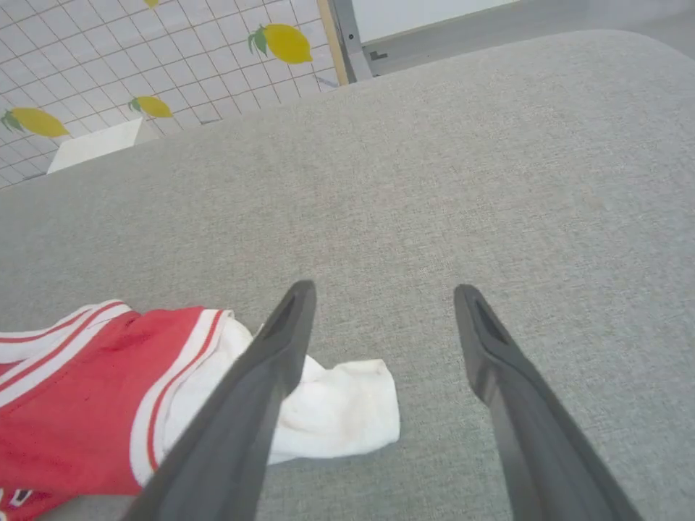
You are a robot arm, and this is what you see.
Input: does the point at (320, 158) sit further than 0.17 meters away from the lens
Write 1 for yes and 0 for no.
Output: 1
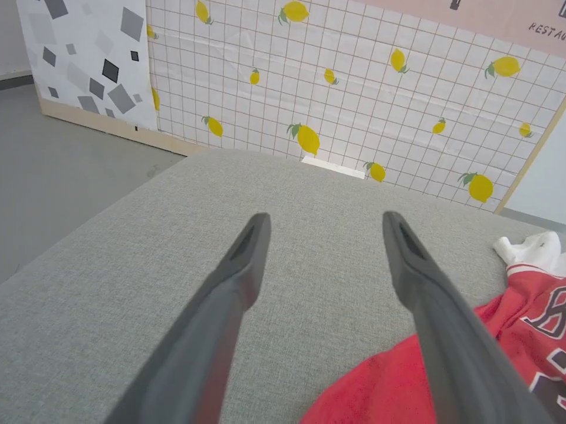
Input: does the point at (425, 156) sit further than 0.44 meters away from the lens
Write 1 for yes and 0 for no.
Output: 1
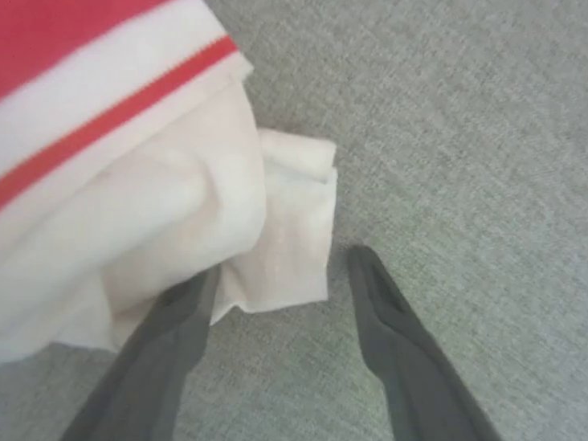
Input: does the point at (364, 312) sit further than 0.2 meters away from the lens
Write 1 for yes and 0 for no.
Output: 0
